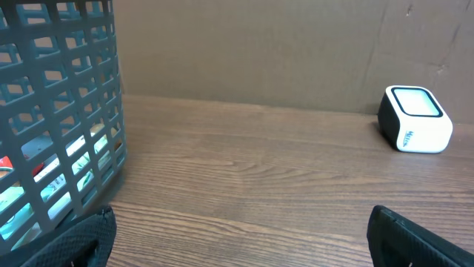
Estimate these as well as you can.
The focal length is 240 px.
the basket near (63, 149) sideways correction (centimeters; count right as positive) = -15.5
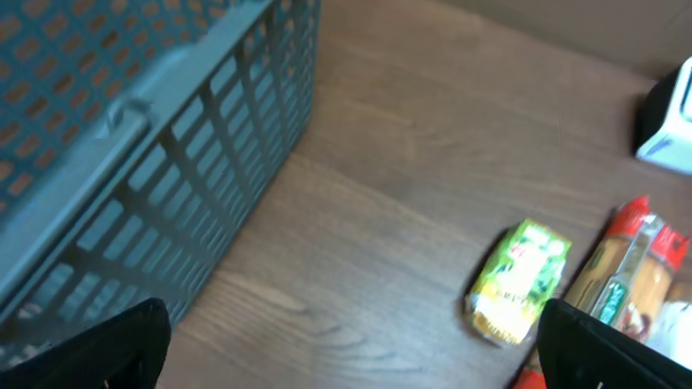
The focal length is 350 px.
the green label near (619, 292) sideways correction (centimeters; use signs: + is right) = 27.9
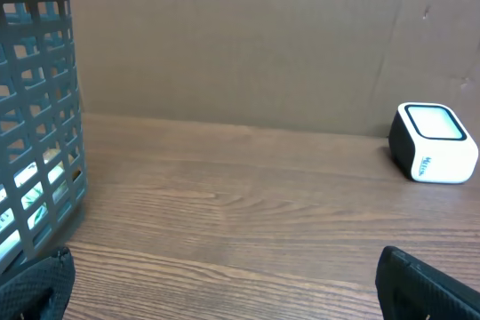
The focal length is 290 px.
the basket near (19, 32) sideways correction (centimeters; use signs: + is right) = -14.4
